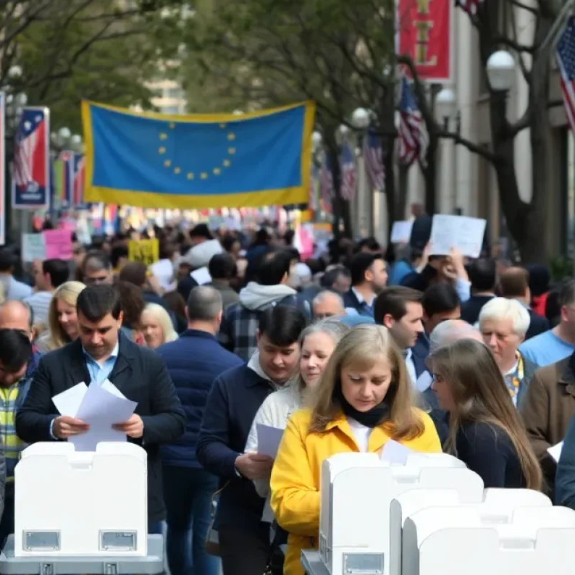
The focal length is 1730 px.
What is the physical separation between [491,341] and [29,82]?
104 ft

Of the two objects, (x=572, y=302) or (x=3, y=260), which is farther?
(x=3, y=260)

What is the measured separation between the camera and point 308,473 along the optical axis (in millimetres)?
6574

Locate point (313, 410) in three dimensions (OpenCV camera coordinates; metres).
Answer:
(0.10, 0.47, 6.63)

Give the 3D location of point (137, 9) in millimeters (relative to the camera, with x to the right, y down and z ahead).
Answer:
(-2356, -4374, 27409)

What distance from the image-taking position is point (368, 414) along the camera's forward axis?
6.70m

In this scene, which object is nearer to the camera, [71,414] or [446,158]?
[71,414]

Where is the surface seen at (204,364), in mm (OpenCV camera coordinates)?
(-510, 475, 10667)

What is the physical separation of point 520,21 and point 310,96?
617 cm

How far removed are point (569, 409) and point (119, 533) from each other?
2.41 metres

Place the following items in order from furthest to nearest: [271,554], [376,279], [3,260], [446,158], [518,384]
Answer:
[446,158] → [3,260] → [376,279] → [518,384] → [271,554]

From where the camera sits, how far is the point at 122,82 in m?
48.9

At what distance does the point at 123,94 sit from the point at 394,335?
46.9 meters

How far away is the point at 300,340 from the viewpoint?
806cm

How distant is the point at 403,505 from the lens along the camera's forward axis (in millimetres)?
5171

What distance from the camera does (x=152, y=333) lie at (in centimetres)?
1177

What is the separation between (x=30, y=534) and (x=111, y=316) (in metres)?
2.28

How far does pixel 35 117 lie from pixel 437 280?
1528 cm

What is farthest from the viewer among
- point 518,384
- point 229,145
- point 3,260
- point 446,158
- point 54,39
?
point 446,158

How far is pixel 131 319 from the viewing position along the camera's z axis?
470 inches

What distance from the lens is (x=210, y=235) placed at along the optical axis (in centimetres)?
2301

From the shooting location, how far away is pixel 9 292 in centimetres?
1637

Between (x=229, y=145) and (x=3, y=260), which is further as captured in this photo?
(x=229, y=145)
